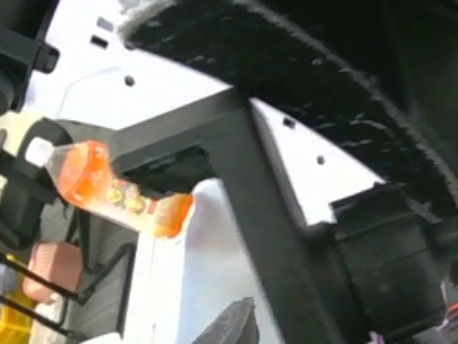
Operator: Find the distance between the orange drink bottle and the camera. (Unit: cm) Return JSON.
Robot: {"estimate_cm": 77.8}
